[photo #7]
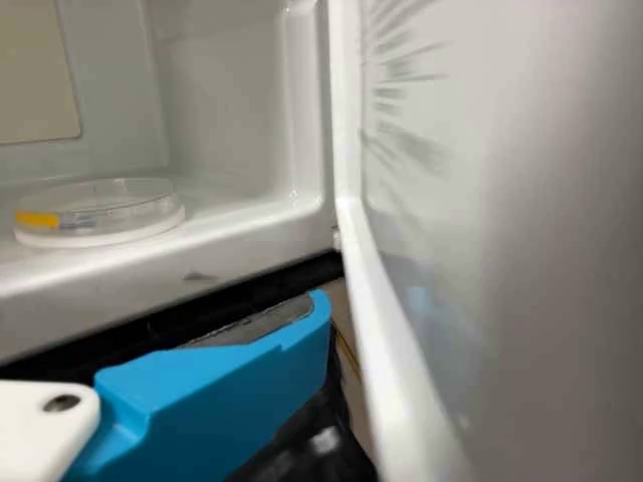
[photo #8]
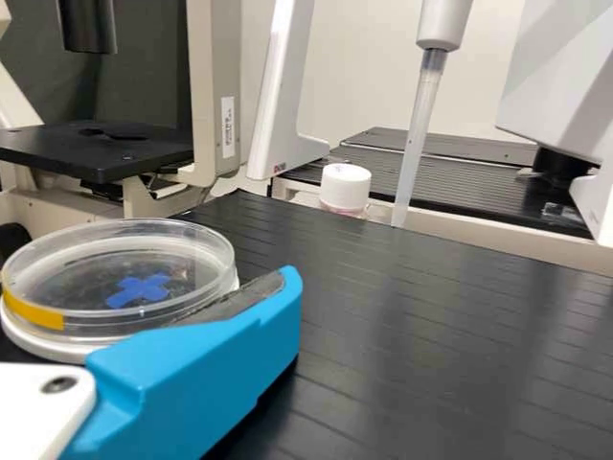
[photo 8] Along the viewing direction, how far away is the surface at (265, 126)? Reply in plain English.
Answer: Roughly 39.5 cm from the viewpoint.
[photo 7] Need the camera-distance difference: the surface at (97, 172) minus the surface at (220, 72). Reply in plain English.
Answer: by 8.2 cm
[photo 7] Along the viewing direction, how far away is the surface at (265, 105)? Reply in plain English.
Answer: Somewhere near 34.1 cm.
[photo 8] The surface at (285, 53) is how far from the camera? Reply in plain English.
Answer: Close to 38.3 cm.
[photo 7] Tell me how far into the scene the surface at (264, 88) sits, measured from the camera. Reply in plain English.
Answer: Roughly 33.8 cm from the viewpoint.
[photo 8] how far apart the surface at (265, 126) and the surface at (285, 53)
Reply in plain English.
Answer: It's about 6.6 cm.
